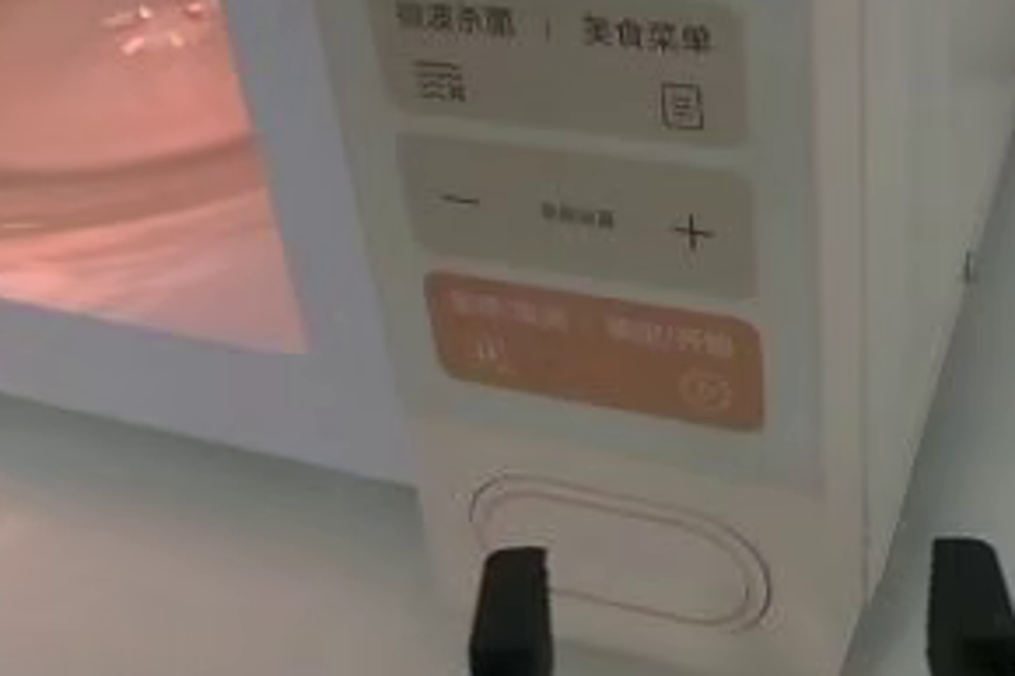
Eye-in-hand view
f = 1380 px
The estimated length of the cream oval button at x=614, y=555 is 5.7 cm.
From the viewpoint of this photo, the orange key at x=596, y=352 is 22.6 cm away.
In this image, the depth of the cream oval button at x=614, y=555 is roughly 25.0 cm.
